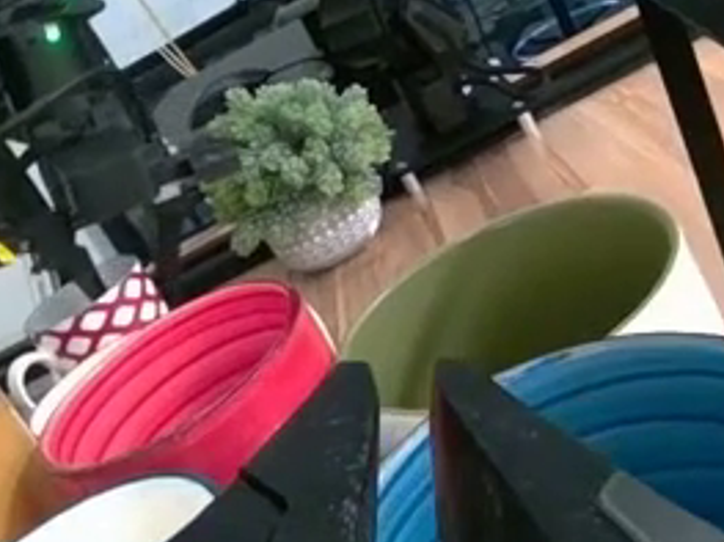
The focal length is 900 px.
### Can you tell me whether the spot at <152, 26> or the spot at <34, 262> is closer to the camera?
the spot at <34, 262>

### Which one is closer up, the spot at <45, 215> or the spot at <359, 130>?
the spot at <45, 215>

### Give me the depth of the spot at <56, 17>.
51.9 centimeters

